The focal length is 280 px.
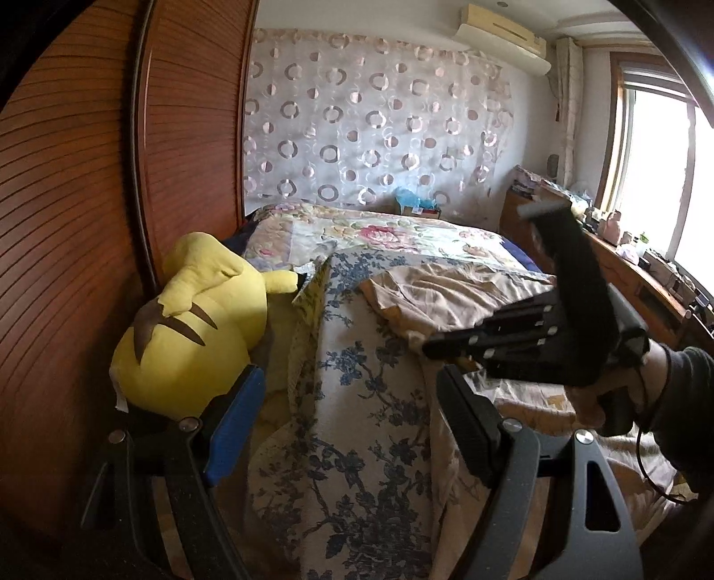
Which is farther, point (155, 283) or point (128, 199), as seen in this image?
point (155, 283)

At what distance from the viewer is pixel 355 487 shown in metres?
0.143

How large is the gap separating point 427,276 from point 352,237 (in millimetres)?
854

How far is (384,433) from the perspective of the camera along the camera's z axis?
178mm

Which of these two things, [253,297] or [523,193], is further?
[523,193]

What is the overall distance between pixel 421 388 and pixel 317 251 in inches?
33.28

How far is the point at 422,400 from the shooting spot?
0.205m

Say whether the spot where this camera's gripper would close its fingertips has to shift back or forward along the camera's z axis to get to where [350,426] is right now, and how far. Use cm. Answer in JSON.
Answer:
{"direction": "forward", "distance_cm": 5.0}

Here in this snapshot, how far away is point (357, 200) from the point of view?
2.046 meters

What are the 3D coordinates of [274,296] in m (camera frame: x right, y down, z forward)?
(-0.187, -0.009, 0.667)

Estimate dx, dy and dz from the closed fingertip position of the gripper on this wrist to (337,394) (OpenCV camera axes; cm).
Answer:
(-0.9, 3.7, 7.2)

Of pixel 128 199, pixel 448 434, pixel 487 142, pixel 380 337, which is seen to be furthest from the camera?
pixel 487 142

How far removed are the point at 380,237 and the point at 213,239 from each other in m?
0.880

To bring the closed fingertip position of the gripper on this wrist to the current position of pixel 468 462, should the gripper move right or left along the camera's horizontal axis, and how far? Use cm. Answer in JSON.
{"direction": "right", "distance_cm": 3.7}

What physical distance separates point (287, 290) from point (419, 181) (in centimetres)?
176.8

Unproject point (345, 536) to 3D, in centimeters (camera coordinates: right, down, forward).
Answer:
(-0.2, 13.6, 11.5)

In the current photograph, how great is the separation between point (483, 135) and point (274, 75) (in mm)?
1654

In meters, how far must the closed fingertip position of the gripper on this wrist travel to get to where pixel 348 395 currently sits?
0.081

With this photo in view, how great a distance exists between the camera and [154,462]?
53 millimetres

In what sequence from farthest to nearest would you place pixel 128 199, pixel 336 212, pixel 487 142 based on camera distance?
1. pixel 487 142
2. pixel 336 212
3. pixel 128 199

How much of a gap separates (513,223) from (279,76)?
2171mm

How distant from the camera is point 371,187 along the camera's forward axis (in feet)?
6.536

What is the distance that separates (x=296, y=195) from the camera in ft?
6.530

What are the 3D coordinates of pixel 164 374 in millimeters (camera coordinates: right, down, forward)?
(-249, 99, 302)

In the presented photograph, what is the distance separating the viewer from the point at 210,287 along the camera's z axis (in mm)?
423

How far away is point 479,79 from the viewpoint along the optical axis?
1448 millimetres

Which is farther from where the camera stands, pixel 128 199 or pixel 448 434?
pixel 128 199
